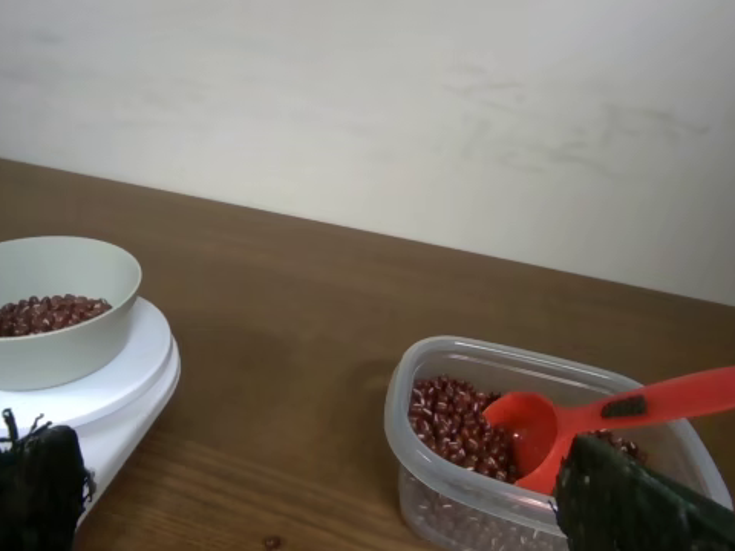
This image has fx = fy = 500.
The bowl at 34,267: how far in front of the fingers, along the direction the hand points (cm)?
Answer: 24 cm in the pointing direction.
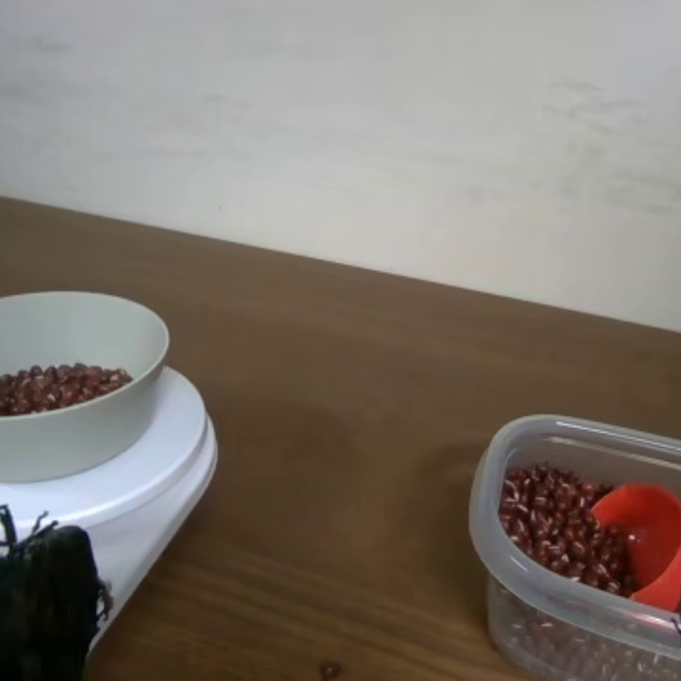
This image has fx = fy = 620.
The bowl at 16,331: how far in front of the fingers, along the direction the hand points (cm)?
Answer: 24 cm in the pointing direction.
